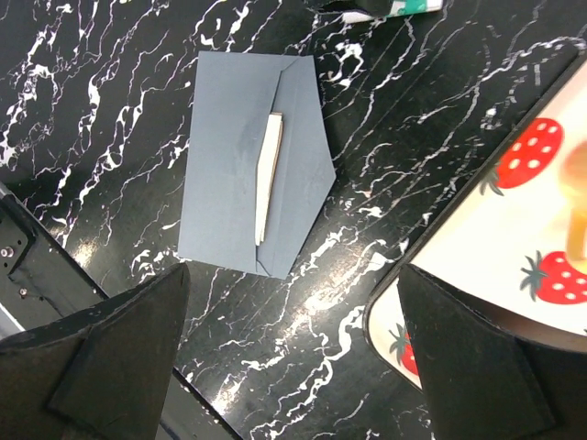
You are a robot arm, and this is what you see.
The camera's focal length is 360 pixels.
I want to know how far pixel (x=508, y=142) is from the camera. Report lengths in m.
about 0.295 m
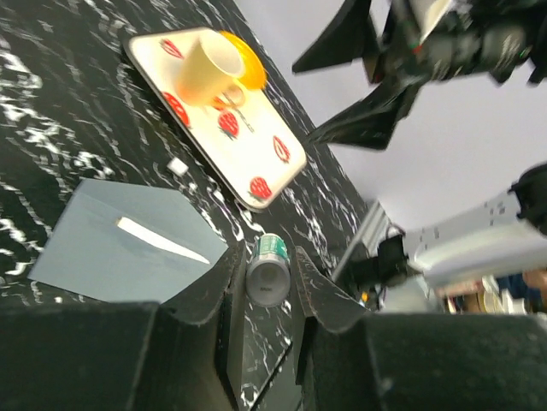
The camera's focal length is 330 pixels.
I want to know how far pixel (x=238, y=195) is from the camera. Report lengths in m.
about 0.552 m
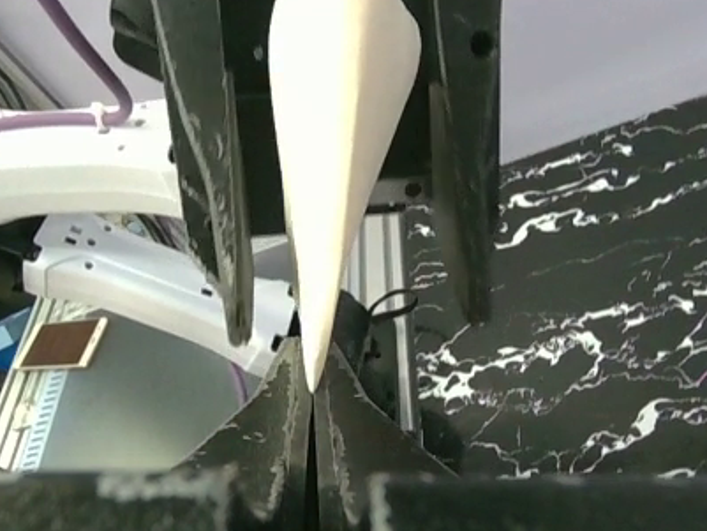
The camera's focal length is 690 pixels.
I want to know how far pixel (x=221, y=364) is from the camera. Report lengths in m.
about 0.756 m
